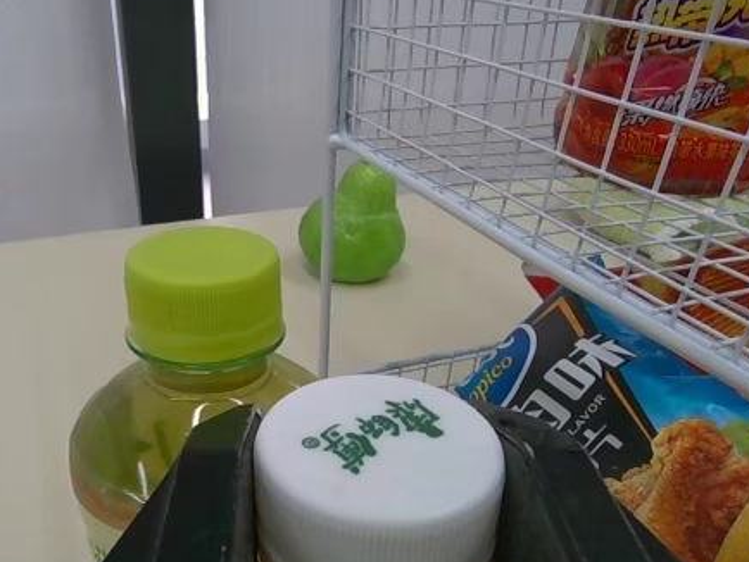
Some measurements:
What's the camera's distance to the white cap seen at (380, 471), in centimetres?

Maybe 7.8 cm.

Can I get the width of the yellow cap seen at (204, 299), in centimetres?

2.8 cm wide.

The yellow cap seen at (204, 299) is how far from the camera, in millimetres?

That's 120 mm.

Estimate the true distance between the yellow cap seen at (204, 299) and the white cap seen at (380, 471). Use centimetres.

About 5.5 cm.

